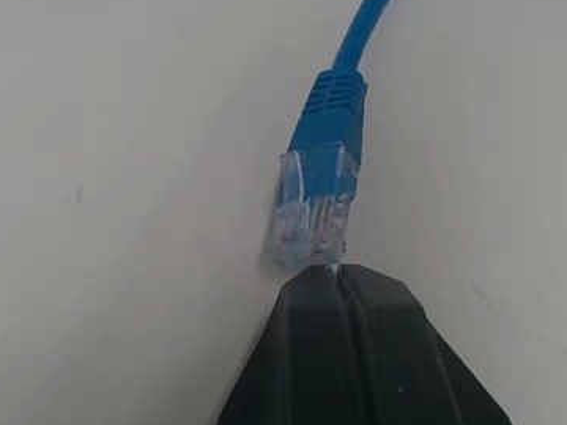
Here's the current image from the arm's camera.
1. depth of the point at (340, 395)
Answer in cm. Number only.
6.4
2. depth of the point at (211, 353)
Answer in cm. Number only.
10.4
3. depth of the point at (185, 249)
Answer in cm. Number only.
11.4
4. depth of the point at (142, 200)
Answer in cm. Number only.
12.0
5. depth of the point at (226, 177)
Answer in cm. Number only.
12.2
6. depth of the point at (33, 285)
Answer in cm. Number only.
11.1
